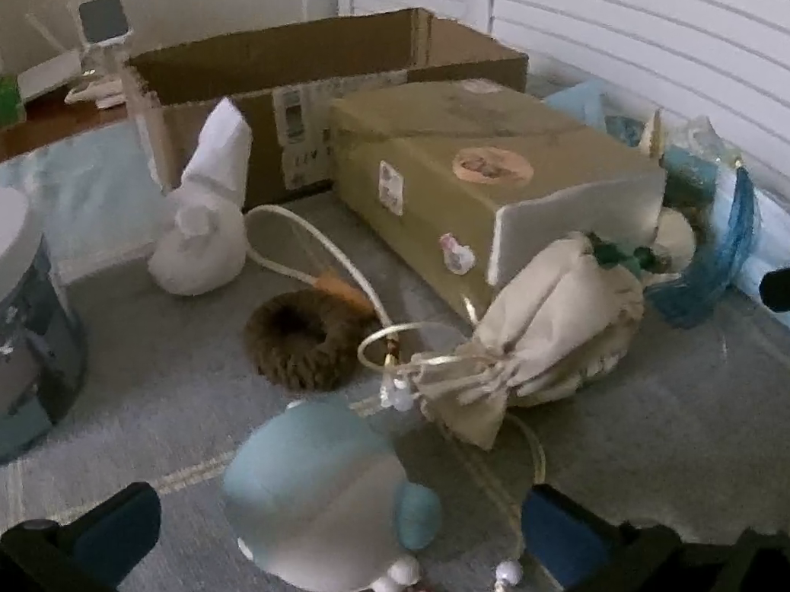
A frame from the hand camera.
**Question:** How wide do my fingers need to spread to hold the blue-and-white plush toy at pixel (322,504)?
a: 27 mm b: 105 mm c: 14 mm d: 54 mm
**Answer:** d: 54 mm

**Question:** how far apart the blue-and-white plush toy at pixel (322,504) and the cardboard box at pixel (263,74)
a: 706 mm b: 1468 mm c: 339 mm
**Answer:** c: 339 mm

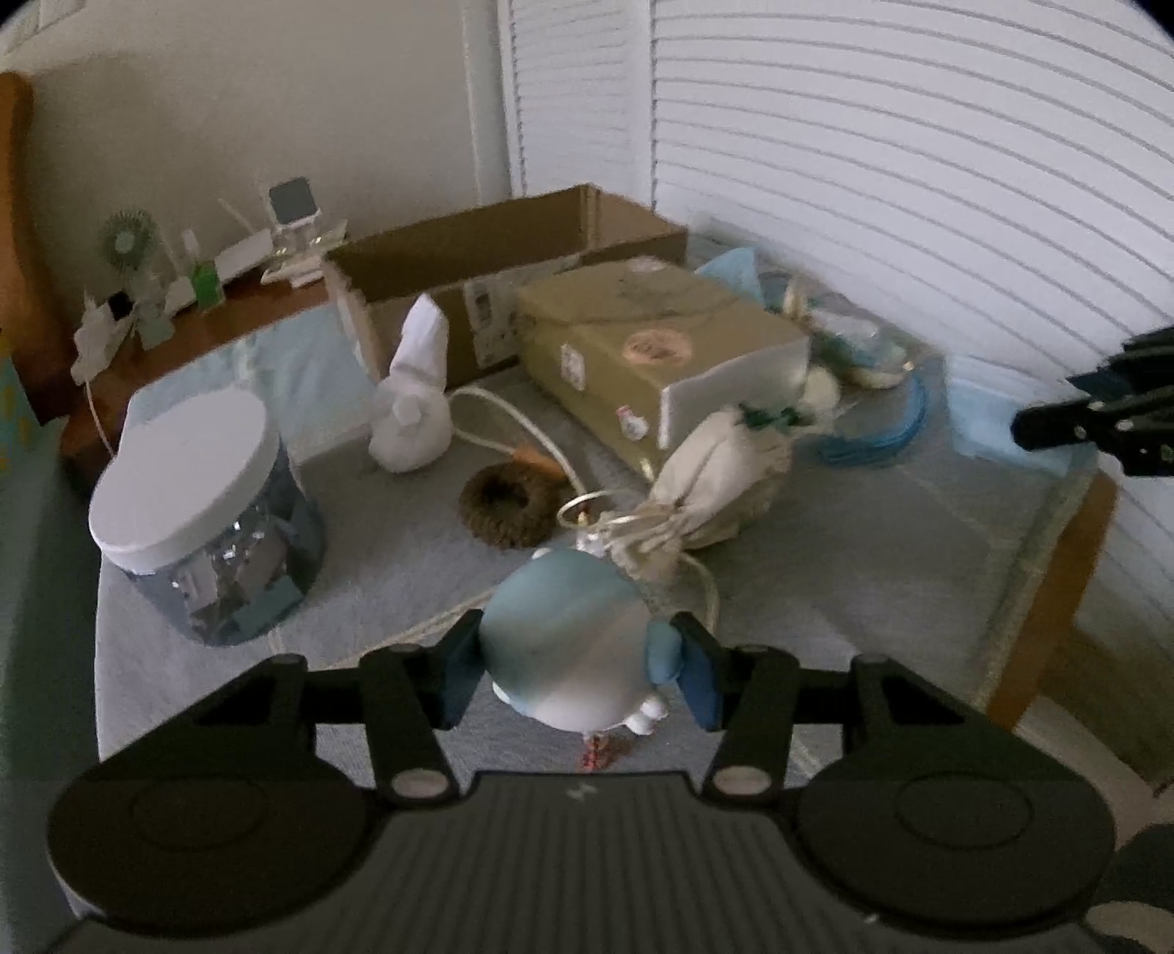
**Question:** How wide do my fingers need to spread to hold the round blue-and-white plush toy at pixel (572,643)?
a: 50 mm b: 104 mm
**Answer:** a: 50 mm

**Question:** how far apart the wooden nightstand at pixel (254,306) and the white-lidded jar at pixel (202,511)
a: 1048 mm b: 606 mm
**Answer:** b: 606 mm

